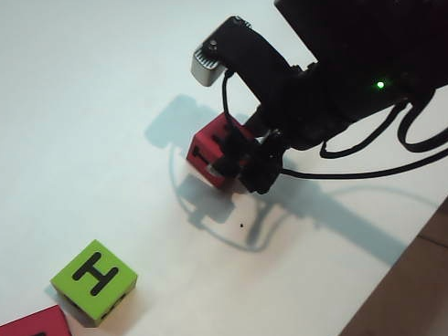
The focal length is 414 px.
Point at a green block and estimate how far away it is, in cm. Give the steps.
Location: (93, 280)
Endpoints: (73, 259), (118, 303)
Apparent span = sqrt((118 - 73)^2 + (303 - 259)^2) = 63 px
Actual span: about 5.4 cm
Depth = focal length * actual span / apparent span = 414 * 5.4 / 63 = 35.5 cm
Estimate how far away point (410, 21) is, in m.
0.247
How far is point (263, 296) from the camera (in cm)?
43.5
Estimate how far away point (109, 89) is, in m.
0.485
